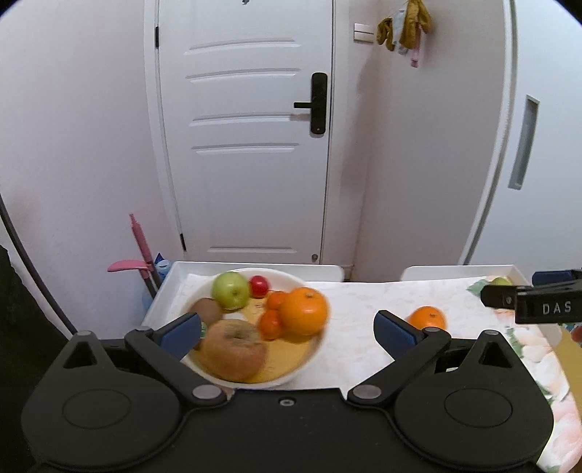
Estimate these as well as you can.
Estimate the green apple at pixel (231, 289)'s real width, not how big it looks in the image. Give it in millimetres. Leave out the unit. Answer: 51
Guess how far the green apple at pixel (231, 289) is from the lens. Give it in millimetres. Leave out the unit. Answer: 353
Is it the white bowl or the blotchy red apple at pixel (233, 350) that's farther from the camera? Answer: white bowl
